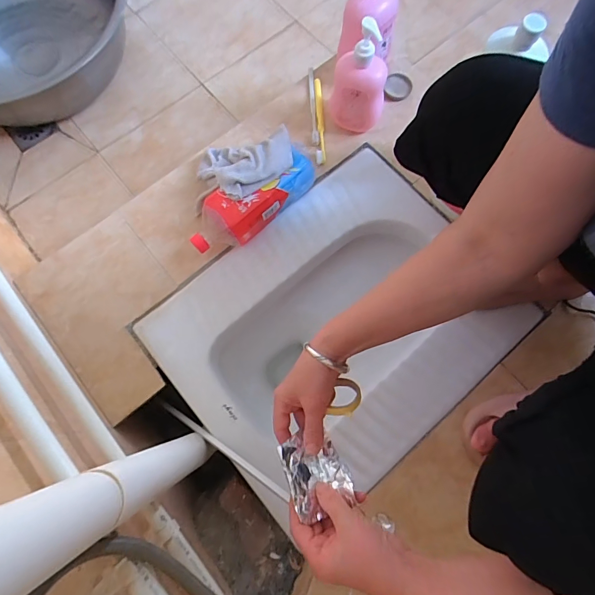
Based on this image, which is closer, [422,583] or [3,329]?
[422,583]

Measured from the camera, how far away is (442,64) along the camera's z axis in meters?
1.000

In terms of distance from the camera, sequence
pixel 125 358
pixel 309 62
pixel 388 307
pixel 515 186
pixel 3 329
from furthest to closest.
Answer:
1. pixel 309 62
2. pixel 125 358
3. pixel 3 329
4. pixel 388 307
5. pixel 515 186

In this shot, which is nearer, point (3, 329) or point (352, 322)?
point (352, 322)

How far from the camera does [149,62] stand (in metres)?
1.020

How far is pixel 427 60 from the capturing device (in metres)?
0.978

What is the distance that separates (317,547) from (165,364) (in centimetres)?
35.7

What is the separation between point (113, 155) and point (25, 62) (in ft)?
1.536

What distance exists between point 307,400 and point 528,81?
1.219 feet

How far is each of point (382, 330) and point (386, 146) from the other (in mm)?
448

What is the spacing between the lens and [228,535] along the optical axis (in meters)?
0.545

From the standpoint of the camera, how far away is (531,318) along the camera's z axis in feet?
2.007

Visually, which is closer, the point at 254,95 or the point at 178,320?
the point at 178,320

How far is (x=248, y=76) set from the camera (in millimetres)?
963

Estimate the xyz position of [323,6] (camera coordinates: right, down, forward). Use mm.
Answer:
(70, -782, 1024)

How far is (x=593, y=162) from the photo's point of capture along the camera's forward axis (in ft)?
0.775

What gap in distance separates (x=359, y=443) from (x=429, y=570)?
0.235 m

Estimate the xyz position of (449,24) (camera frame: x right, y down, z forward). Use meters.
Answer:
(0.412, -0.738, 1.028)

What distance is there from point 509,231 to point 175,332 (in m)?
0.480

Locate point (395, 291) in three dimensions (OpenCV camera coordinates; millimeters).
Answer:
(97, -6, 374)

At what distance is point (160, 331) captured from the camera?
1.972ft

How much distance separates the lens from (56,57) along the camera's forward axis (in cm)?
107.9

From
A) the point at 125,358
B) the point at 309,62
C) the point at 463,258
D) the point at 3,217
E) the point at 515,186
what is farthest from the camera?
the point at 309,62
